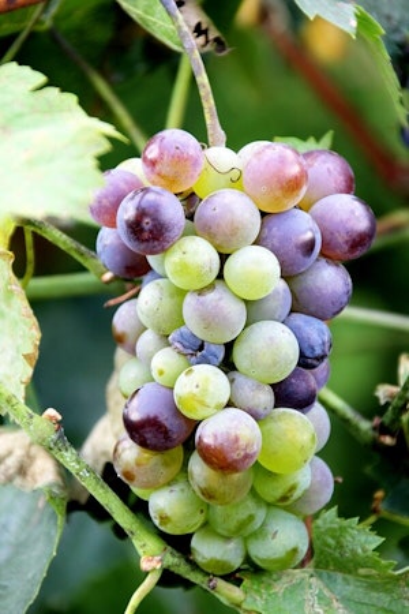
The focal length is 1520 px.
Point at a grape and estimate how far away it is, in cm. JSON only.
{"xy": [156, 419], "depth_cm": 36.5}
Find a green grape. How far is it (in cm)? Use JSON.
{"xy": [286, 441], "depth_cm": 36.7}
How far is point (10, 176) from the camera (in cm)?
33.7
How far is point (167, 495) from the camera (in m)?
0.38
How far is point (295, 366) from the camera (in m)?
0.37
